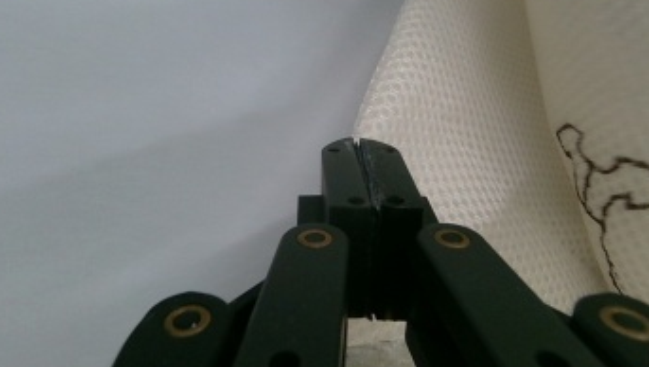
Query: Report the depth value at point column 262, row 97. (Unit: millimetres)
Result: 158 millimetres.
Query: Which of point column 508, row 173 and point column 402, row 250 is at the greater distance from the camera?
Result: Point column 508, row 173.
Query: Which is closer: point column 328, row 290, point column 228, row 156?
Result: Point column 328, row 290.
Query: need distance point column 402, row 250 to point column 228, row 156
(Unit: millimetres)
Result: 83 millimetres.
